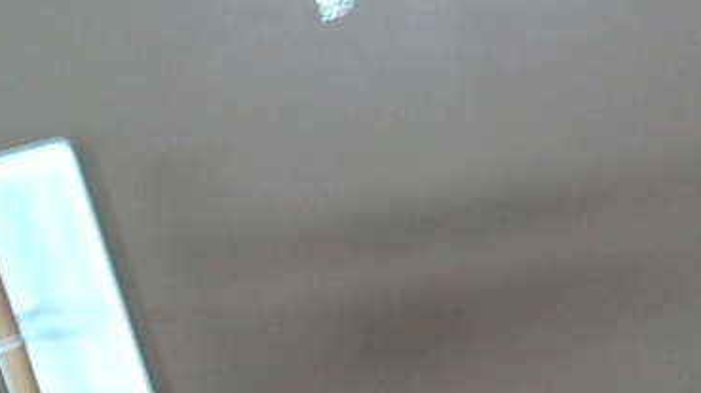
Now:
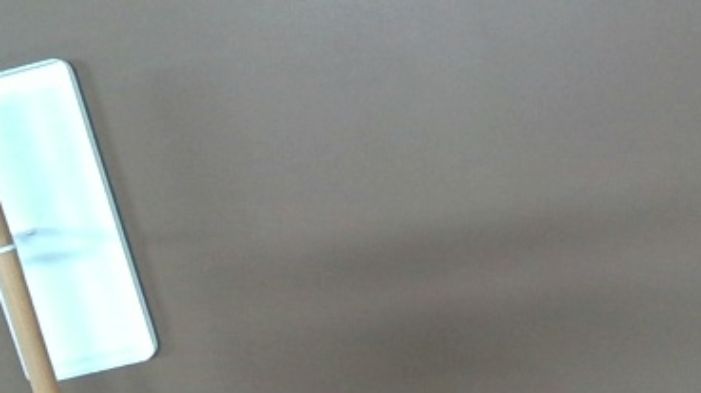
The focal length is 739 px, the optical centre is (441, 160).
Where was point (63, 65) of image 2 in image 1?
[66, 144]
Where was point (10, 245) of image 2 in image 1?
[17, 337]
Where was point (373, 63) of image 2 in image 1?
[371, 143]
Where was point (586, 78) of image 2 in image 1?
[580, 155]
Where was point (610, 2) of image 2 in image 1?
[603, 82]
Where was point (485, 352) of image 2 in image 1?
out of view
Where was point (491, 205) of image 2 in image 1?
[488, 279]
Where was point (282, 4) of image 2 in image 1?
[281, 86]
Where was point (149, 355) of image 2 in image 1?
out of view
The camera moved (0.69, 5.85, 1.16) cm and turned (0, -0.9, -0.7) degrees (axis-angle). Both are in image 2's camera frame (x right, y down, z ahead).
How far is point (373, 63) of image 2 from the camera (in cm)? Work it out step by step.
Same point in image 1: (371, 143)
Lens distortion: small
With the camera's turn undone = (371, 143) rotated by (0, 0.9, 0.7) degrees = (383, 142)
Disparity in y = 142 - 63 = 79 px
Pixels from centre = 142 - 160 = -18 px
Depth = (focal length · move down - pixels from centre · move ahead) / disparity = (739 · 5.85 - (-18) · 1.16) / 79 = (4323.15 - (-20.88)) / 79 = 4344.03 / 79 = 55.0 cm
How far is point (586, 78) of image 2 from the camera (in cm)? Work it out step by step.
Same point in image 1: (580, 155)
Lens distortion: small
With the camera's turn undone = (580, 155) rotated by (0, 0.9, 0.7) degrees = (592, 157)
Disparity in y = 157 - 78 = 79 px
Pixels from centre = 157 - 160 = -3 px
Depth = (focal length · move down - pixels from centre · move ahead) / disparity = (739 · 5.85 - (-3) · 1.16) / 79 = (4323.15 - (-3.48)) / 79 = 4326.63 / 79 = 54.8 cm
